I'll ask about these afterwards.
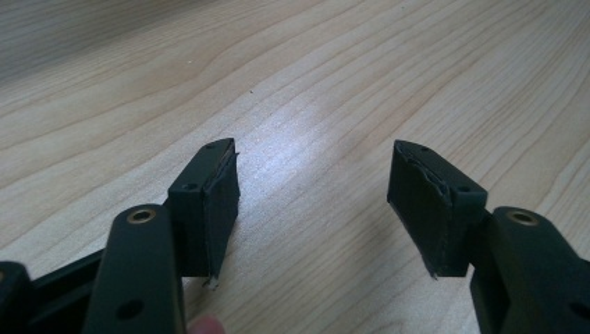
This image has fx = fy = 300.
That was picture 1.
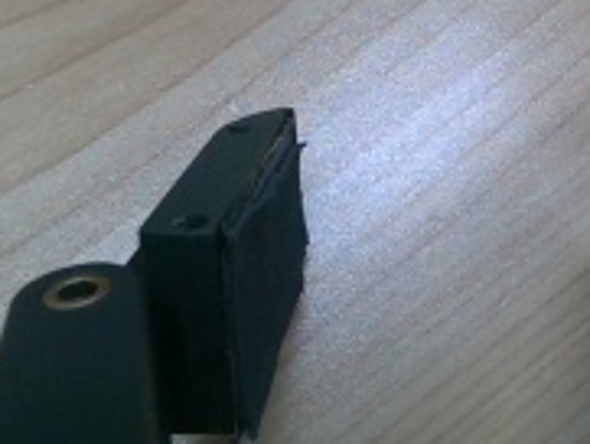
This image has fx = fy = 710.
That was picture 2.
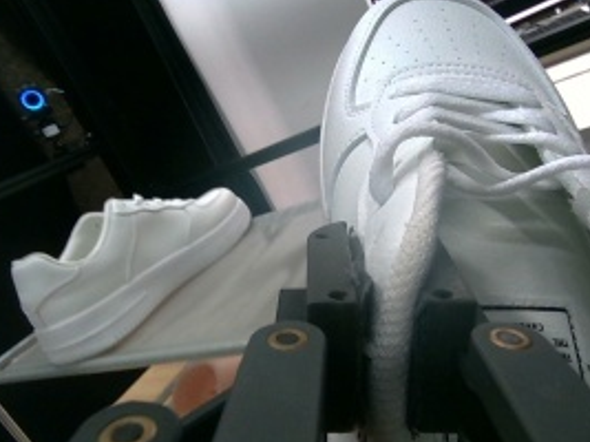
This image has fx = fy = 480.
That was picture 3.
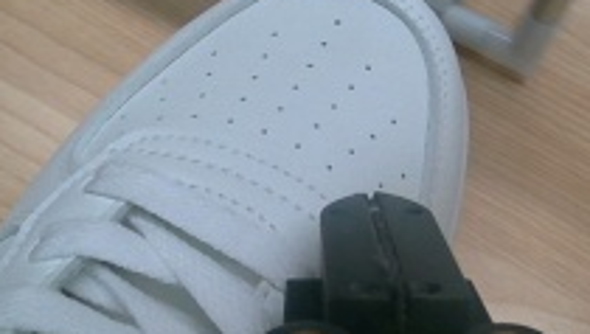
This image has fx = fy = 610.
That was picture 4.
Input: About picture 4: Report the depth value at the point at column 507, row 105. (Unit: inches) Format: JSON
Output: {"value_in": 8.0}
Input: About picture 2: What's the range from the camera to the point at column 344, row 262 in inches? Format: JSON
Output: {"value_in": 4.3}
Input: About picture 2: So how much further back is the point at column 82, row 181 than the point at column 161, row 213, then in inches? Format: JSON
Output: {"value_in": 1.5}
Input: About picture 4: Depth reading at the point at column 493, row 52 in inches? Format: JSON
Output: {"value_in": 8.1}
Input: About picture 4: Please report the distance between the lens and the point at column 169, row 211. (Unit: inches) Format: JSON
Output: {"value_in": 5.1}
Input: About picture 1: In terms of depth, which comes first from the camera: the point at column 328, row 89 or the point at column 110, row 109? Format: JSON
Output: {"value": "point at column 110, row 109"}
